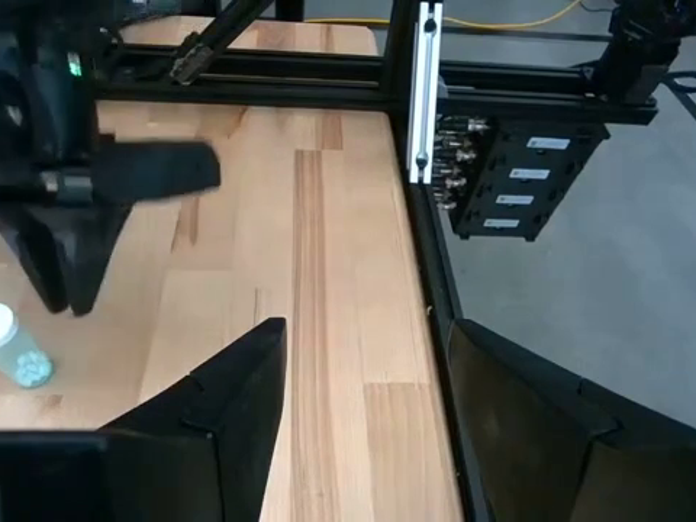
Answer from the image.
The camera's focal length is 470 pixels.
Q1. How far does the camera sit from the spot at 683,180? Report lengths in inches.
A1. Approx. 77.3 in

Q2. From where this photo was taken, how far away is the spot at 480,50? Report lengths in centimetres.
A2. Approx. 255.3 cm

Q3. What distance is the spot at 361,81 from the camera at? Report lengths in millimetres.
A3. Approx. 510 mm

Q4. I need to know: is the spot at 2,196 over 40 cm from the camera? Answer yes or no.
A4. No

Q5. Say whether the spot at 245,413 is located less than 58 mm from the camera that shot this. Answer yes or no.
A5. No

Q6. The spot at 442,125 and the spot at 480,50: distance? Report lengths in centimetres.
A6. Approx. 232.5 cm

